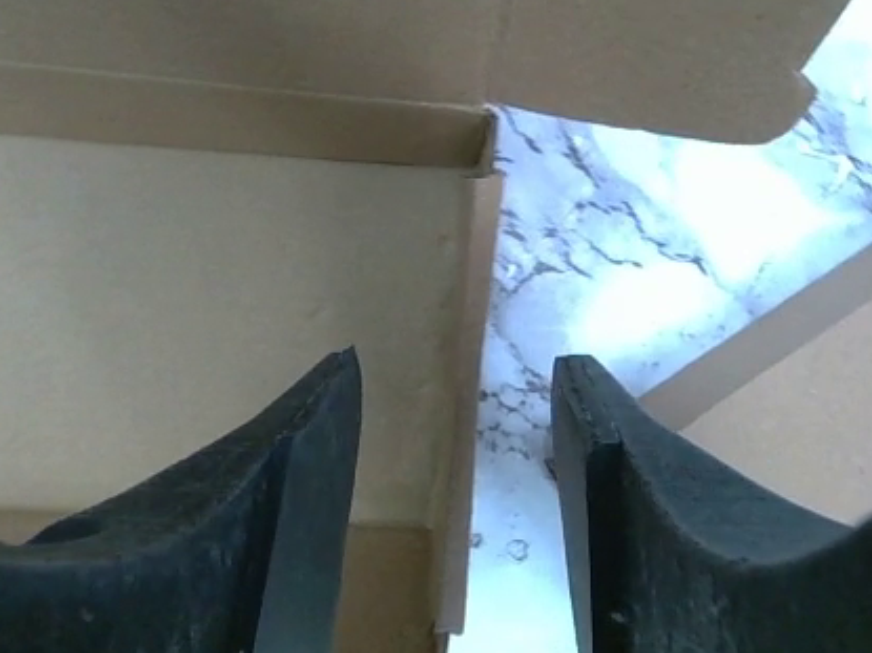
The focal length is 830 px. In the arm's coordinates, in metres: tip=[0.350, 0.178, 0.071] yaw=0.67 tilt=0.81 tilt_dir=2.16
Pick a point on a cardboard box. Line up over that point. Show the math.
Cardboard box: at (175, 26)
Going straight down, the gripper lands at: (441, 325)
Gap right in the picture ≈ -0.046 m
Gap up in the picture ≈ 0.058 m
Picture right, in the arm's axes = (cos(yaw), sin(yaw)) = (cos(0.67), sin(0.67)) = (0.784, 0.621)
Picture up, in the arm's axes = (-sin(yaw), cos(yaw)) = (-0.621, 0.784)
Move = gap right * picture right + gap up * picture up = -0.046 * (0.784, 0.621) + 0.058 * (-0.621, 0.784) = (-0.072, 0.017) m
Goal = tip + move = (0.350, 0.178) + (-0.072, 0.017) = (0.278, 0.195) m
Length of the move = sqrt((-0.072)^2 + 0.017^2) = 0.074 m
Lined up before moving (within 0.02 m)? 0.074 >= 0.02, so no
